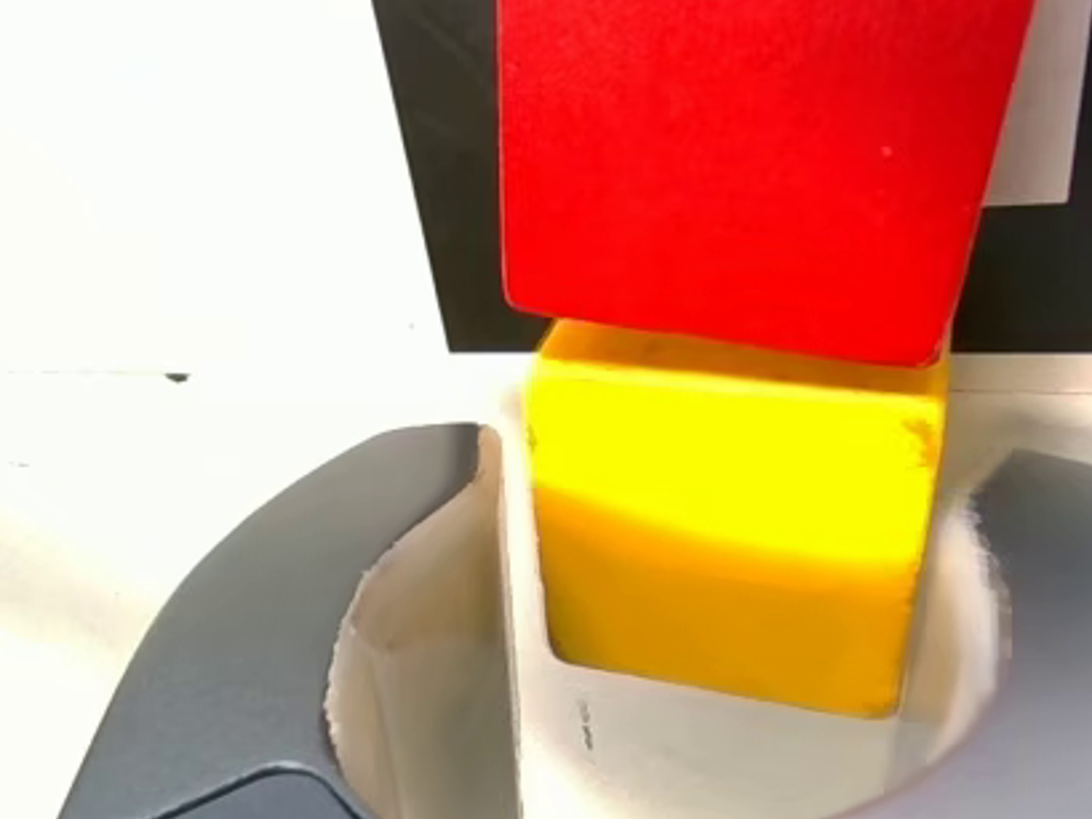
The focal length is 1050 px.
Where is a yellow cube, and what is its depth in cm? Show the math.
Pixel: (732, 497)
Endpoints: (535, 501), (925, 539)
Apparent size = √((925 − 535)² + (539 − 501)²) = 392 px
True size ≈ 3.9 cm
Depth = focal length × true size ÷ apparent size = 1050 × 3.9 ÷ 392 = 10.4 cm
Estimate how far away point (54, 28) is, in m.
0.15
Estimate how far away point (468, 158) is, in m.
0.14
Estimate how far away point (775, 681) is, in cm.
11.4
